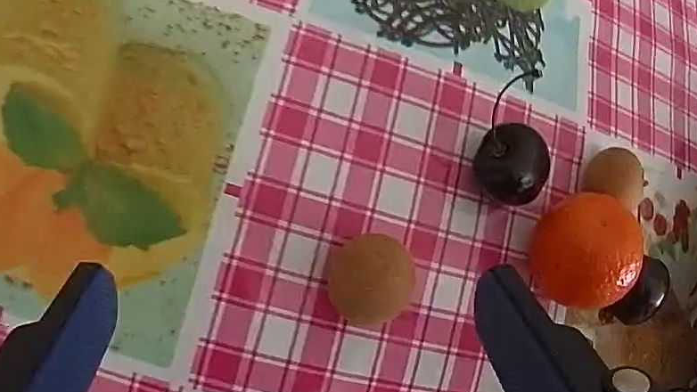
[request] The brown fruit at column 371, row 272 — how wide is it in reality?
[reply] 2.6 cm
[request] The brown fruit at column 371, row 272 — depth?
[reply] 14.9 cm
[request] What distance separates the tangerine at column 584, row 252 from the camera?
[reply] 15.3 cm
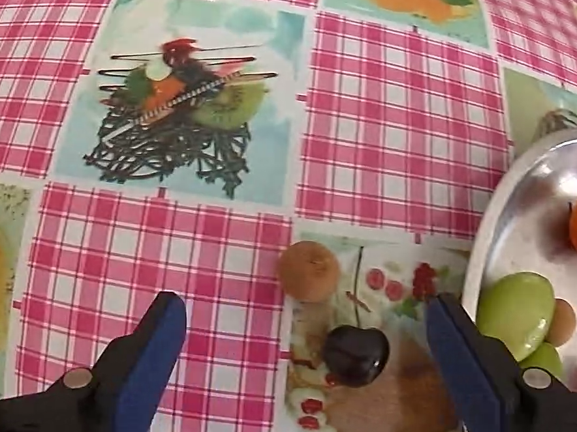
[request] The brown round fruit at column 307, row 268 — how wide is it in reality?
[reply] 2.5 cm
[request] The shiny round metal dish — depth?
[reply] 20.2 cm
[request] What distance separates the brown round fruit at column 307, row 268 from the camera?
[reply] 15.7 cm
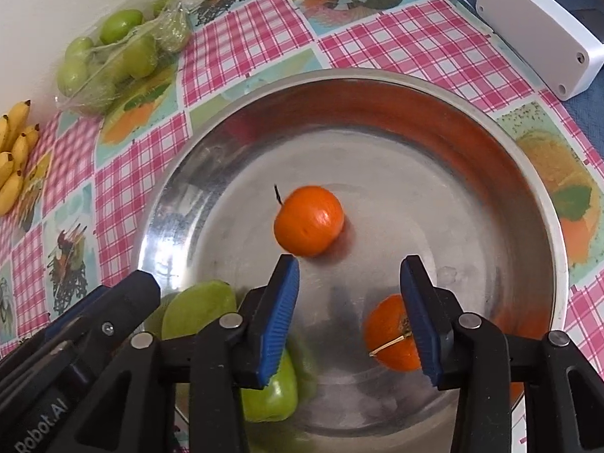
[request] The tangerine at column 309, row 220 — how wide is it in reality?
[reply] 3.8 cm
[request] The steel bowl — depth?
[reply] 17.3 cm
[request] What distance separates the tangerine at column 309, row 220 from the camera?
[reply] 15.3 cm
